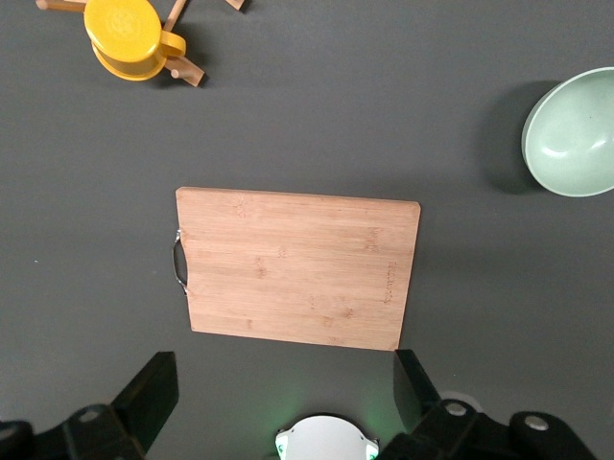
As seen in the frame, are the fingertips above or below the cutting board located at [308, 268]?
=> below
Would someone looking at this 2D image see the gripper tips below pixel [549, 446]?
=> no
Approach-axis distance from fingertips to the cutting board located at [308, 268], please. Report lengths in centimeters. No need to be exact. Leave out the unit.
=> 37
